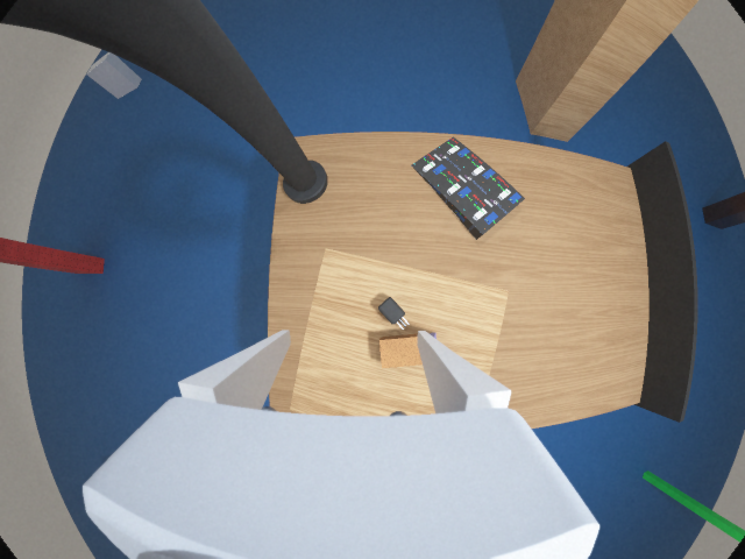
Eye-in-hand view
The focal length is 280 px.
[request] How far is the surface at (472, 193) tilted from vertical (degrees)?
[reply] About 78 deg.
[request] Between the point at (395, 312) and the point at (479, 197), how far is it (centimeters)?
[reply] About 26cm.
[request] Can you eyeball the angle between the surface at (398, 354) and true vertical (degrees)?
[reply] About 90 deg.
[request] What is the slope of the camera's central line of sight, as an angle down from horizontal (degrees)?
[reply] About 84 deg.
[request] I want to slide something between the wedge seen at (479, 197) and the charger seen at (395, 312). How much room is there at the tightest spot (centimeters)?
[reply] About 19cm.
